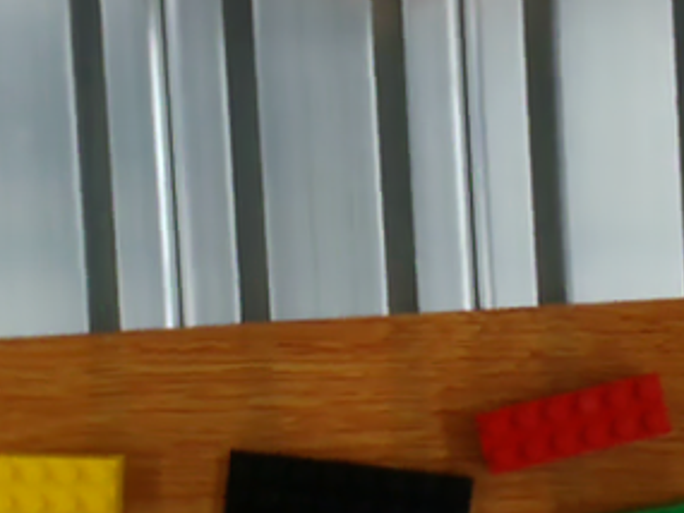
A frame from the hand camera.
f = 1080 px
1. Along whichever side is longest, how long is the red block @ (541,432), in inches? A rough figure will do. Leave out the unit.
2
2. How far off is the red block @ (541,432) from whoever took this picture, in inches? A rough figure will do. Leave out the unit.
11
